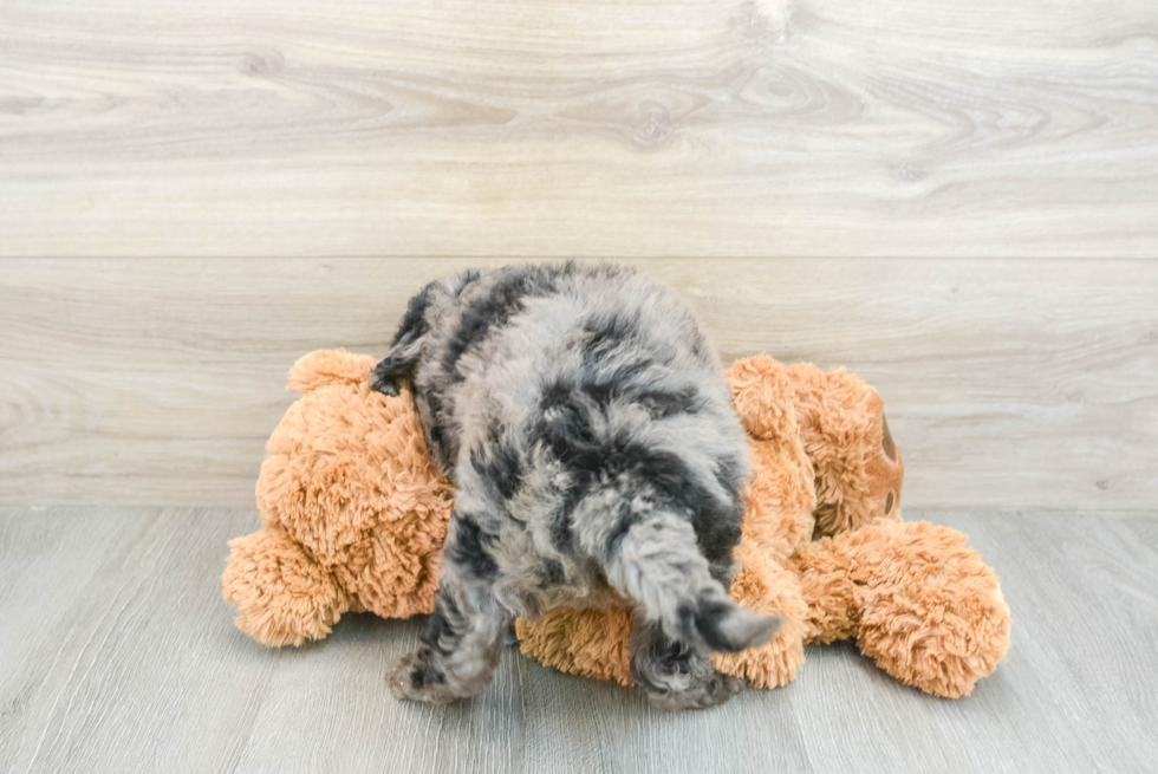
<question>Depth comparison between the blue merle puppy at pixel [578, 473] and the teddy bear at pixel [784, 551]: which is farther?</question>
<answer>The more distant is the teddy bear.</answer>
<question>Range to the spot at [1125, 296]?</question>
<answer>Its depth is about 78.0 cm.</answer>
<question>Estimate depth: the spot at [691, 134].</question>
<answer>It's roughly 74.1 cm from the lens.</answer>
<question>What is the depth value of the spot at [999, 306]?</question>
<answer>Approximately 78.0 cm.</answer>
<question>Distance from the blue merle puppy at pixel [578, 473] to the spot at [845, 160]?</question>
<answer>Around 35.7 cm.</answer>
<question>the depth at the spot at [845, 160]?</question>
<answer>It's 74.8 cm away.</answer>
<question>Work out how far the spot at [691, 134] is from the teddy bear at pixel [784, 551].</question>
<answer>29.5 cm or so.</answer>
